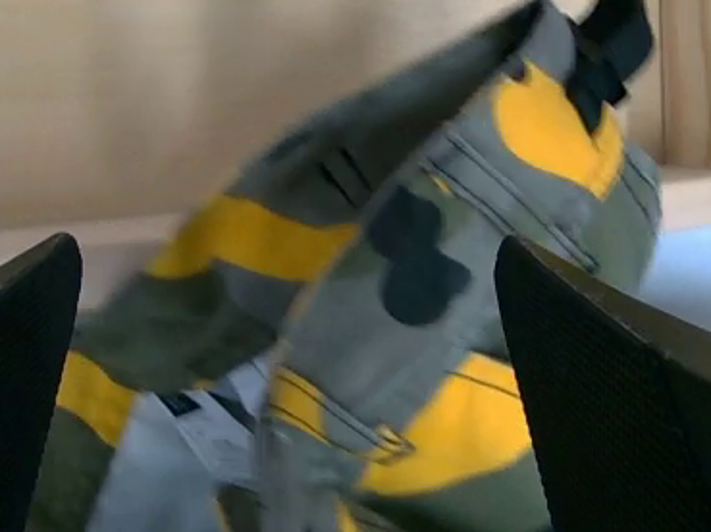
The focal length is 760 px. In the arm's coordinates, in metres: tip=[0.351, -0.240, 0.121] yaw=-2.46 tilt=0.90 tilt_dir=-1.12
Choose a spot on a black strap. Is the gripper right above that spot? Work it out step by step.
Black strap: at (615, 41)
Where the gripper would land: (243, 239)
Error right in the picture ≈ 0.080 m
Error up in the picture ≈ 0.047 m
Picture right, in the arm's axes = (cos(yaw), sin(yaw)) = (cos(-2.46), sin(-2.46)) = (-0.777, -0.630)
Picture up, in the arm's axes = (-sin(yaw), cos(yaw)) = (0.630, -0.777)
Move = error right × picture right + error up × picture up = 0.080 × (-0.777, -0.630) + 0.047 × (0.630, -0.777) = (-0.033, -0.087) m
New position = tip + move = (0.351, -0.240) + (-0.033, -0.087) = (0.318, -0.327) m
Length of the move = √((-0.033)² + (-0.087)²) = 0.093 m
Lined up (within 0.02 m)? 0.093 ≥ 0.02, so no
